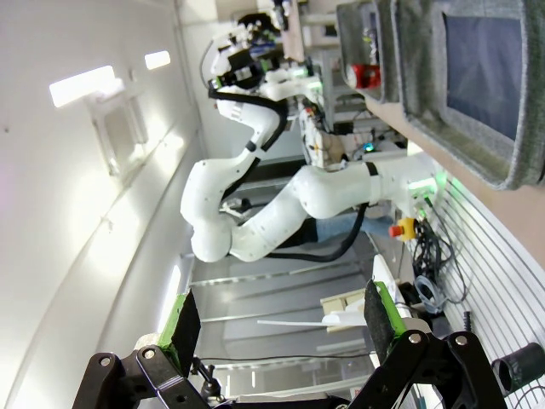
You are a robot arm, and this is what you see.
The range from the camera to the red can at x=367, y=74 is fifty-seven centimetres.
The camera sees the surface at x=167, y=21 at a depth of four hundred thirty-three centimetres.
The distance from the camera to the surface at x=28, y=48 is one hundred forty-six centimetres.
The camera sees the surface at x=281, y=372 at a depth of two hundred ninety-eight centimetres.
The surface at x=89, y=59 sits two hundred twenty-six centimetres from the camera.
